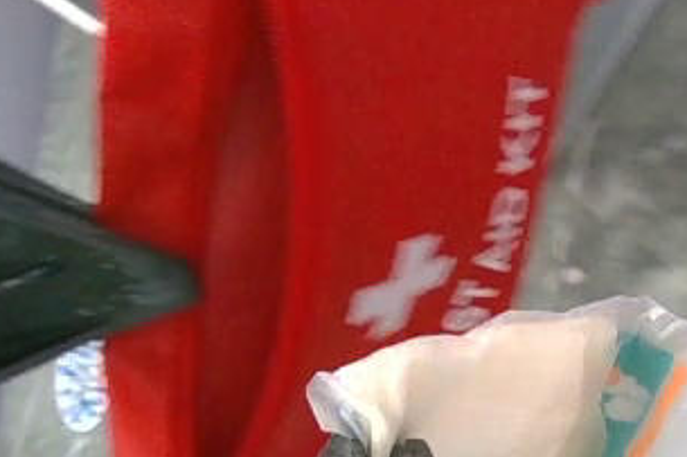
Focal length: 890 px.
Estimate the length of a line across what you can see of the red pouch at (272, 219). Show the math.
Real span ≈ 12.2 cm
Edges: (100, 219), (532, 219)
Span in pixels = 532 - 100 = 432 px
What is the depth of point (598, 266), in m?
0.356
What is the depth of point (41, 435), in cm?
66.7
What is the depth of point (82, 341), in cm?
24.3
